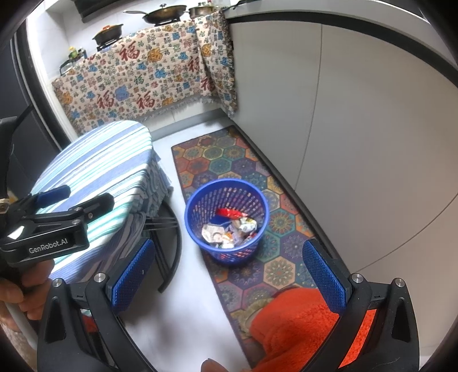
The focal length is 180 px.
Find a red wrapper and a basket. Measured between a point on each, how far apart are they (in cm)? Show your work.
Red wrapper: pixel (231, 213), depth ≈ 65.1 cm
Basket: pixel (240, 195), depth ≈ 61.0 cm
Offset across the image ≈ 7.6 cm
Depth offset = 65.1 - 61.0 = 4.1 cm
Total distance = sqrt(offset across the image^2 + depth offset^2) = sqrt(7.6^2 + 4.1^2) = 8.6 cm
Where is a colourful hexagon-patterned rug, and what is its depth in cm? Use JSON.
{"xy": [221, 154], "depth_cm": 107.3}
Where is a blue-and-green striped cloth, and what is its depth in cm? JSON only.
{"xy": [115, 159], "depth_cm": 40.5}
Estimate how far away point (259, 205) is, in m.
0.549
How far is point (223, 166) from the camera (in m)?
1.003
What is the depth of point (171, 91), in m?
0.995
